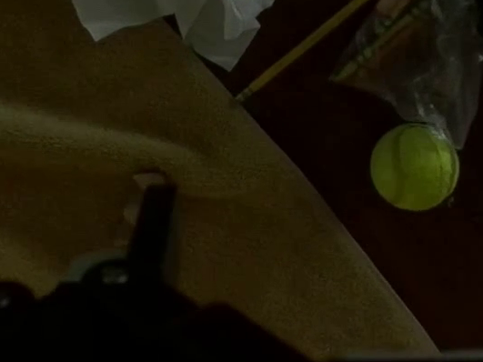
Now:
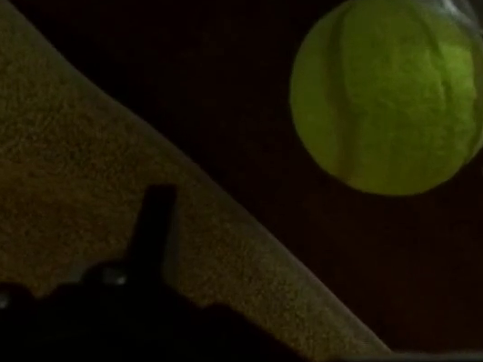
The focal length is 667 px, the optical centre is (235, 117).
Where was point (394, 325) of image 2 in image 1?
[399, 281]
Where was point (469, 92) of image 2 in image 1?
[449, 170]
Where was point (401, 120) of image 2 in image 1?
[422, 179]
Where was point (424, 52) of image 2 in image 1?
[433, 153]
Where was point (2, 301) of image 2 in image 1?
on the gripper
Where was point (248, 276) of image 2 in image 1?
[334, 250]
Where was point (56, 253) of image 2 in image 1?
[247, 232]
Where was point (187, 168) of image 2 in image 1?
[314, 195]
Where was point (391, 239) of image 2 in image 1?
[402, 236]
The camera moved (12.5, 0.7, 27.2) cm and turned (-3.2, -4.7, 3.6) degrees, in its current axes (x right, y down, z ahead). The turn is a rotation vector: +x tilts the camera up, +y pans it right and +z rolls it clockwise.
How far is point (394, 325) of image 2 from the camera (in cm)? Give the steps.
Same point in image 1: (399, 281)
Lens distortion: small
Without the rotation = (399, 281) rotated by (3.2, 4.7, -3.6) degrees = (465, 233)
Parallax in y = 233 - 325 = -92 px
Pixels from centre = 233 - 117 = 116 px
Depth = (focal length × move down - pixels from centre × move ahead) / parallax = (667 × 0.7 - 116 × 27.2) / (-92) = (466.9 - 3155.2) / (-92) = -2688.3 / (-92) = 29.2 cm
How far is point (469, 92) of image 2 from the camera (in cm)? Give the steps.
Same point in image 1: (449, 170)
Lens distortion: small
Without the rotation = (449, 170) rotated by (3.2, 4.7, -3.6) degrees = (512, 118)
Parallax in x = 512 - 469 = 43 px
Pixels from centre = 512 - 235 = 277 px
Depth = (focal length × move right - pixels from centre × move ahead) / parallax = (667 × 12.5 - 277 × 27.2) / 43 = (8337.5 - 7534.4) / 43 = 803.1 / 43 = 18.7 cm
